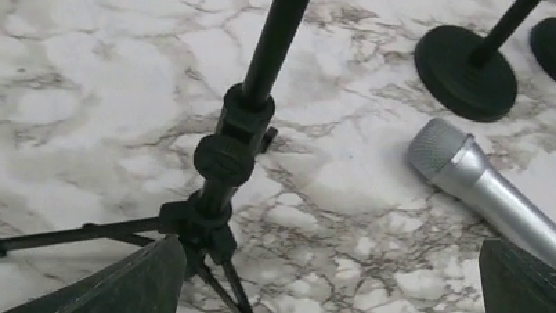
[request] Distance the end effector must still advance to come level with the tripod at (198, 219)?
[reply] 7.6 cm.
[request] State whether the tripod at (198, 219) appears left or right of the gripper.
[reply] Left.
